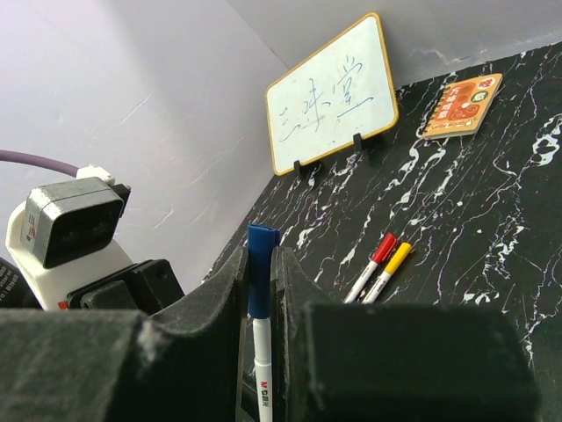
(1) what depth is pixel x=154, y=82 at
Report lengths in cm. Roughly is fine. Answer in a sentence.
Solution: It's 71 centimetres away.
(2) Of pixel x=341, y=19 and pixel x=280, y=261, which lies nearer to the camera? Tell me briefly.
Solution: Should be pixel x=280, y=261.
(3) So how far away from us is pixel x=501, y=281 in this picture, in cm? Roughly is fine. Answer in a sentence.
Solution: I'd say 31 centimetres.
(4) Could you estimate how far pixel x=317, y=116 is from the camera, in cm? Roughly is fine. Tell me briefly.
Solution: Around 66 centimetres.
